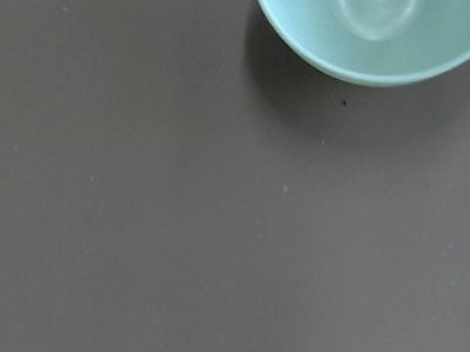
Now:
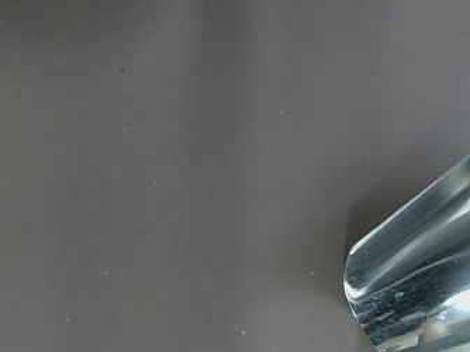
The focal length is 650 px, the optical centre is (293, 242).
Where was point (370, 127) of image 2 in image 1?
out of view
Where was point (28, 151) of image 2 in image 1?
[341, 251]
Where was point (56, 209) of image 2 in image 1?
[363, 302]
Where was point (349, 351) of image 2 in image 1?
out of view
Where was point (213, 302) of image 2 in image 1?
out of view
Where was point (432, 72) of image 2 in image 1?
out of view
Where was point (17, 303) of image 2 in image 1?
out of view
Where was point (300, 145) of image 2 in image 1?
out of view
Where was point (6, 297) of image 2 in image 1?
out of view
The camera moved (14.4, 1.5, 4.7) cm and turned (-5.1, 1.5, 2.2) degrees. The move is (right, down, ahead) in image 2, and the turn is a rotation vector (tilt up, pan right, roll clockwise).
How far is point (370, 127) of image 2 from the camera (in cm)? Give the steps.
Match in image 1: out of view, so can't triangulate
Depth by eye ≈ 30.8 cm
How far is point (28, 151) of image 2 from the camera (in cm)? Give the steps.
Match in image 1: (341, 251)
Lens distortion: small
Corrected for the turn = (341, 251) rotated by (5.1, -1.5, -2.2) degrees = (323, 192)
Disparity in x = 323 − 28 = 295 px
Pixels from centre = 323 − 293 = 30 px
Depth = (focal length × move right − pixels from centre × move ahead) ÷ disparity = (650 × 14.4 − 30 × 4.7) ÷ 295 = (9360 − 141) ÷ 295 = 9219 ÷ 295 = 31.3 cm
